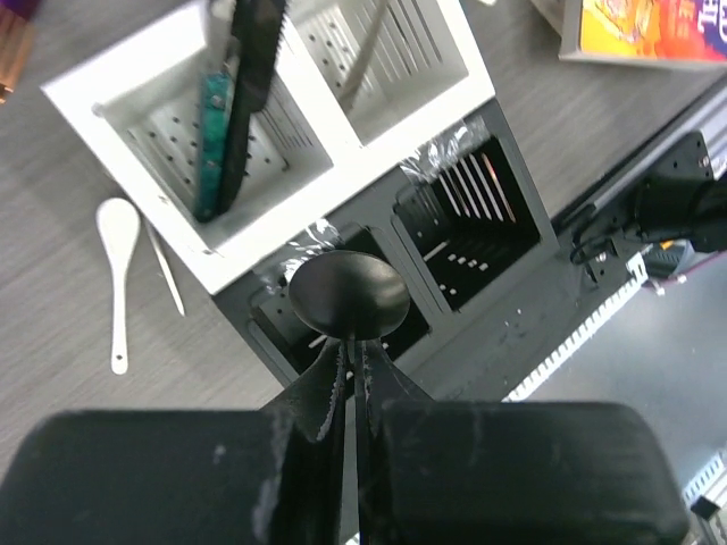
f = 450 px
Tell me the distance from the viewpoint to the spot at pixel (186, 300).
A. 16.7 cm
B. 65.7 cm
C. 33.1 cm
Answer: C. 33.1 cm
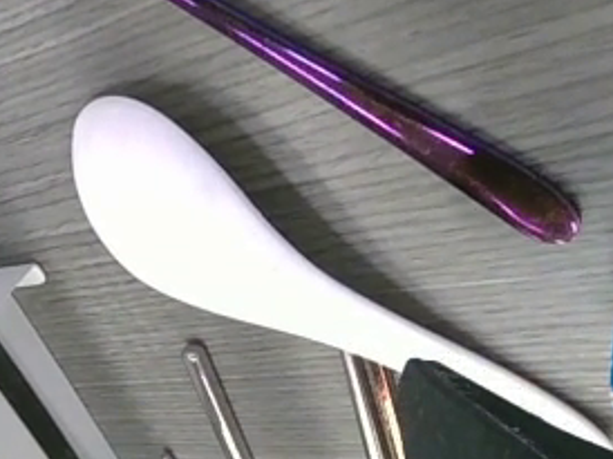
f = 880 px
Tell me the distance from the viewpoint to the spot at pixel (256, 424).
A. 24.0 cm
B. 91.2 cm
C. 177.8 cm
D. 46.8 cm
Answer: A. 24.0 cm
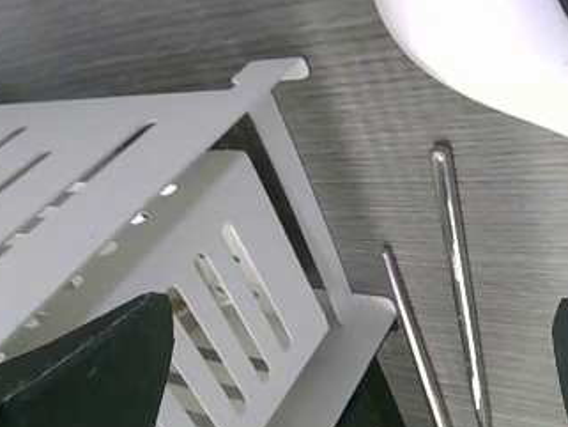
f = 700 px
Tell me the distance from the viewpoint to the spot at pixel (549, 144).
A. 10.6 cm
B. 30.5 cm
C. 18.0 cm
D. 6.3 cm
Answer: C. 18.0 cm
